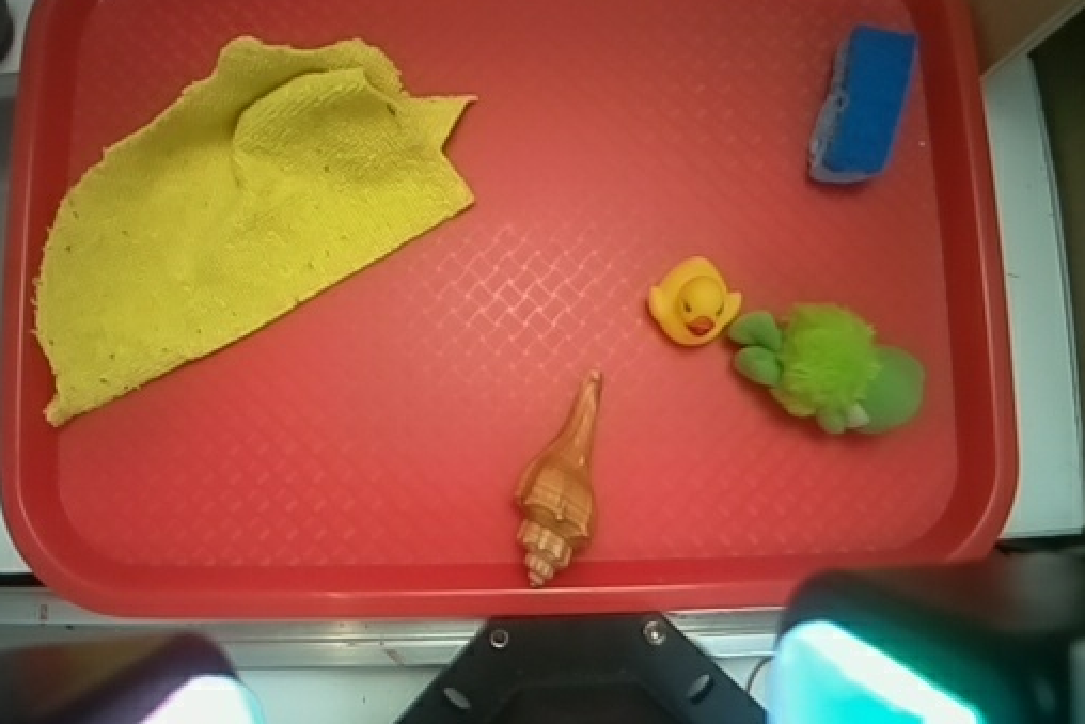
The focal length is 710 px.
The estimate for the length of the green animal at <819, 362> is 7.2 cm.
From where the picture was taken, the green animal at <819, 362> is about 25.7 cm away.
A grasp on the green animal at <819, 362> requires a jaw opening of about 4.3 cm.
Taking depth into account, the red tray at <325, 468> and the green animal at <819, 362> are 19.3 cm apart.
